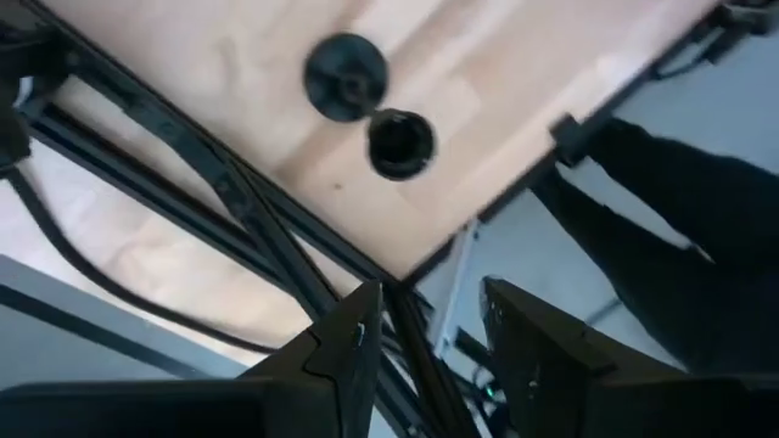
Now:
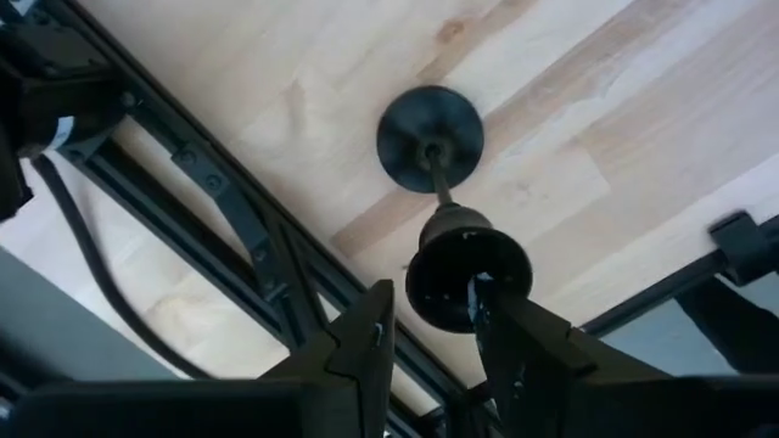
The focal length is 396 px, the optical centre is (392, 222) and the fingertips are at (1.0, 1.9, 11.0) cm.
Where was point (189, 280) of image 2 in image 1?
[148, 226]
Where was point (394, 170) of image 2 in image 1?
[322, 106]
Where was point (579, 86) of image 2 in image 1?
[453, 27]
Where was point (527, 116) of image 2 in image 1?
[418, 52]
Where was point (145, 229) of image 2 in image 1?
[101, 181]
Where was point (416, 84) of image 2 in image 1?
[331, 32]
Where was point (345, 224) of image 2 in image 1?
[284, 156]
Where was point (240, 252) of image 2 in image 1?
[196, 193]
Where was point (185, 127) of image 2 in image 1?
[130, 82]
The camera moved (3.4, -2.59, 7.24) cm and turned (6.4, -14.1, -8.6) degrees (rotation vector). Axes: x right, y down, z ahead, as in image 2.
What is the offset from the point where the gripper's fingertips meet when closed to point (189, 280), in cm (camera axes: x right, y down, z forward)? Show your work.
In image 1: (148, 226)
Lens distortion: small
Corrected for the turn = (148, 226) rotated by (-6.4, 14.1, 8.6) degrees = (265, 242)
Disparity in x = 265 − 189 = 76 px
Pixels from centre = 265 − 392 = -127 px
Depth = (focal length × move right − pixels from centre × move ahead) / disparity = (396 × 3.4 − (-127) × 7.24) / 76 = (1346.4 − (-919.48)) / 76 = 2265.88 / 76 = 29.8 cm
Right of the camera ≈ -15.4 cm
Down from the camera ≈ 4.4 cm
Offset = (right, down, depth) − fingertips = (-15.4, 4.4, 29.8) − (1.0, 1.9, 11.0) = (-16.4, 2.5, 18.8) cm
Between the fingers? no
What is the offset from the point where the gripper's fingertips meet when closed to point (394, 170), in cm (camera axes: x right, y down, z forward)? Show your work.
In image 1: (322, 106)
Lens distortion: small
Corrected for the turn = (322, 106) rotated by (-6.4, 14.1, 8.6) degrees = (435, 152)
Disparity in x = 435 − 394 = 41 px
Pixels from centre = 435 − 392 = 43 px
Depth = (focal length × move right − pixels from centre × move ahead) / disparity = (396 × 3.4 − 43 × 7.24) / 41 = (1346.4 − 311.32) / 41 = 1035.08 / 41 = 25.2 cm
Right of the camera = (x − centre x) × depth / focal length = (394 − 392) × 25.2 / 396 = 0.1 cm
Down from the camera = (y − centre y) × depth / focal length = (170 − 222) × 25.2 / 396 = -3.3 cm
Offset = (right, down, depth) − fingertips = (0.1, -3.3, 25.2) − (1.0, 1.9, 11.0) = (-0.9, -5.2, 14.2) cm
Between the fingers? no
